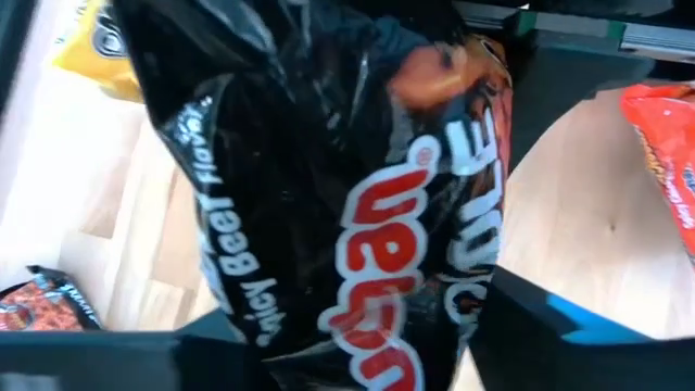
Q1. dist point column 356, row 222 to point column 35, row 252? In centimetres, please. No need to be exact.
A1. 40cm

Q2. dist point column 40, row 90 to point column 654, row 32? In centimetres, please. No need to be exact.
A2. 45cm

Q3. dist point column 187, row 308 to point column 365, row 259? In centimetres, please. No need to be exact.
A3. 30cm

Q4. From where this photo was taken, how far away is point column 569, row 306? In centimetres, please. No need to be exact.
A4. 7cm

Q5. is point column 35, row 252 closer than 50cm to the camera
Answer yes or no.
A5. yes

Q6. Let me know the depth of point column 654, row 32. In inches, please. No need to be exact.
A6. 4in

